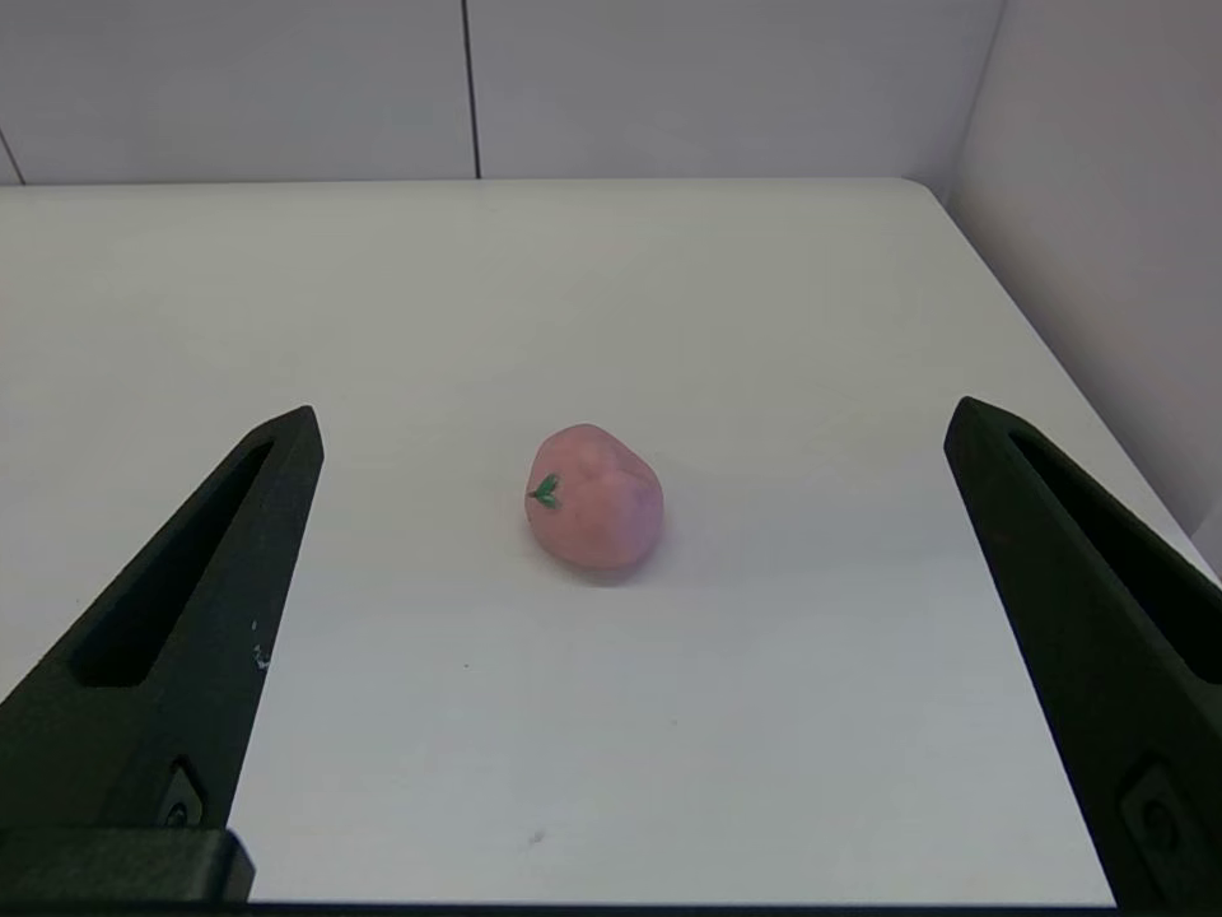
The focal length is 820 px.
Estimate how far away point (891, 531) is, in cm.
35.0
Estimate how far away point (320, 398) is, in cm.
44.0
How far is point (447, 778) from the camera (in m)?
0.270
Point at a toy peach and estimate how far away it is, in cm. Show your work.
Pixel: (591, 501)
Endpoints: (531, 469), (659, 533)
Apparent size = √((659 - 531)² + (533 - 469)²) = 143 px
True size ≈ 5.7 cm
Depth = focal length · true size / apparent size = 820 · 5.7 / 143 = 32.7 cm
